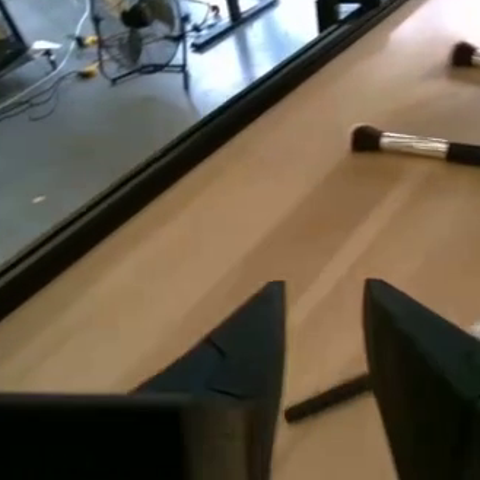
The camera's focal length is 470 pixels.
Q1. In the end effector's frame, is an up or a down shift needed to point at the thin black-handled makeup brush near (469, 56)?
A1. The gripper should go up.

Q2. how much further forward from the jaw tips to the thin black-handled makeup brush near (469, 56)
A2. 35.0 cm or so.

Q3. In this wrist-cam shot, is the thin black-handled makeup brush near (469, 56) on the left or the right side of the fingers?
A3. I'd say right.

